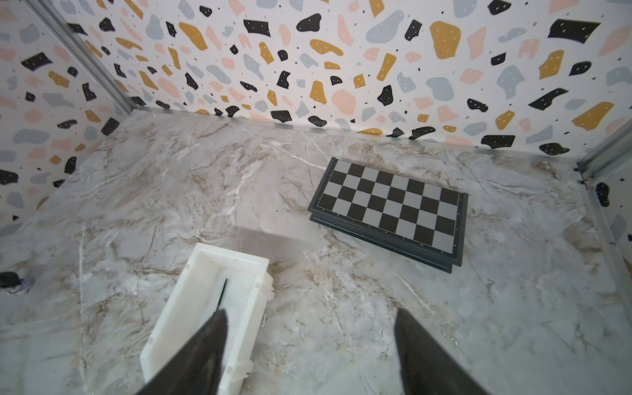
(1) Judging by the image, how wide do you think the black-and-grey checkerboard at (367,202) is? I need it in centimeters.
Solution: 12.4 centimeters.
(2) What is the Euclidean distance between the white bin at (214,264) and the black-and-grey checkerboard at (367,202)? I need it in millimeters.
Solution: 280 millimeters.
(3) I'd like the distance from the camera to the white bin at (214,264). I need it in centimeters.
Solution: 37.3 centimeters.
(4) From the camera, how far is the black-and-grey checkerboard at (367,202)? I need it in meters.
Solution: 0.388 meters.
